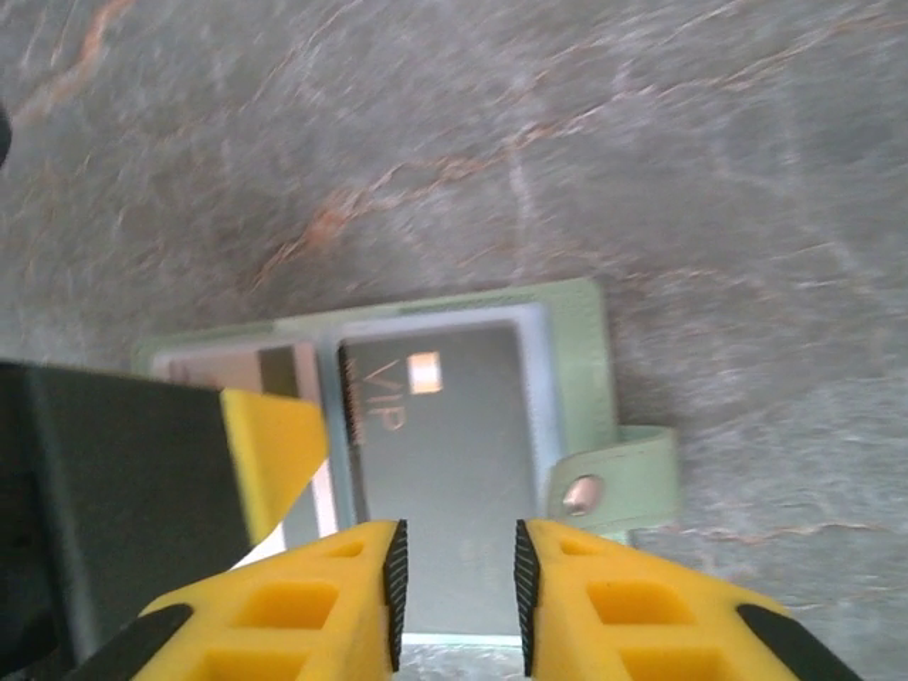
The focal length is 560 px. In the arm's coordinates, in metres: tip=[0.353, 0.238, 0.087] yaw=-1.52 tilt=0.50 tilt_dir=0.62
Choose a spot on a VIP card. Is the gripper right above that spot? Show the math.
VIP card: at (454, 427)
Spot straight below the gripper: (530, 449)
Offset right in the picture ≈ -0.023 m
Offset up in the picture ≈ 0.005 m
Picture right, in the arm's axes = (cos(yaw), sin(yaw)) = (cos(-1.52), sin(-1.52)) = (0.051, -0.999)
Picture up, in the arm's axes = (-sin(yaw), cos(yaw)) = (0.999, 0.051)
Move = offset right × picture right + offset up × picture up = -0.023 × (0.051, -0.999) + 0.005 × (0.999, 0.051) = (0.004, 0.023) m
Target = tip + move = (0.353, 0.238) + (0.004, 0.023) = (0.357, 0.261) m
Distance to move = √(0.004² + 0.023²) = 0.023 m
Lined up (within 0.02 m)? 0.023 ≥ 0.02, so no
